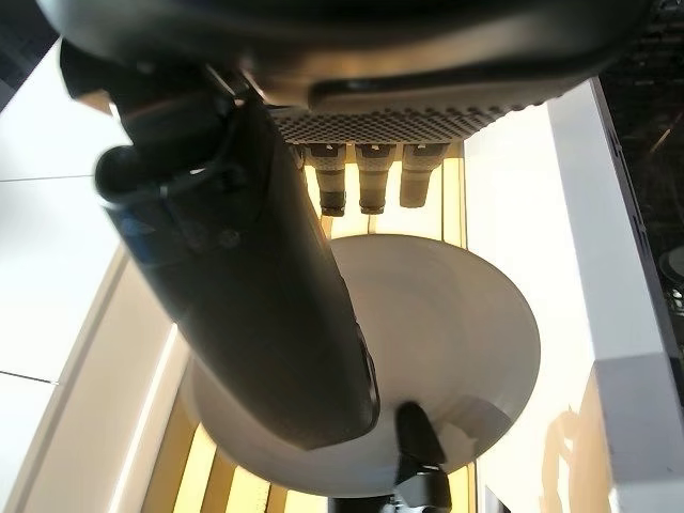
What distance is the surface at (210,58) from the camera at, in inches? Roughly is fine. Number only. 2
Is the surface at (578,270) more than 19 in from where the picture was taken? No
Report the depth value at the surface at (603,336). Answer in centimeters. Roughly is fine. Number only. 20
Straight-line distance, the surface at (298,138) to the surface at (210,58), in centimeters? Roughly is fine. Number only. 4
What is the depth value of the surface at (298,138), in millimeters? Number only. 85
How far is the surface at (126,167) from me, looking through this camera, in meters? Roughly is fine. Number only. 0.06
